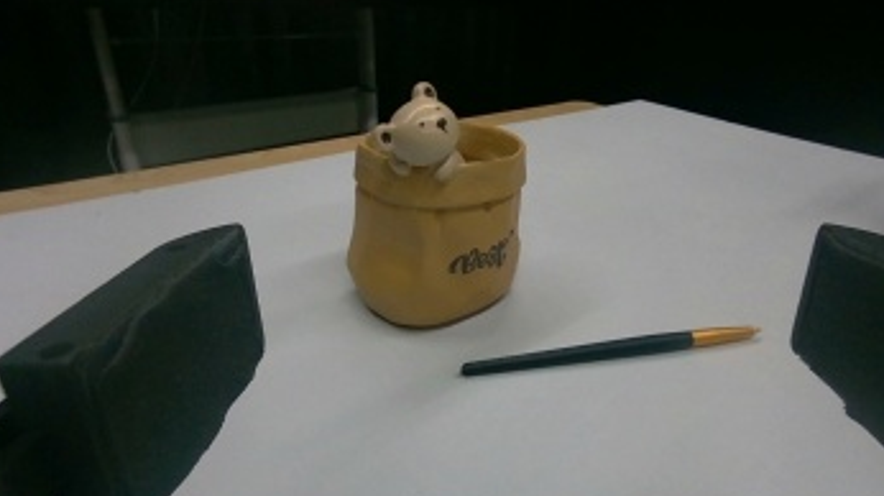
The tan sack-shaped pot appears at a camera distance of 24 cm.
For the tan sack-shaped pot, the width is 7 cm.
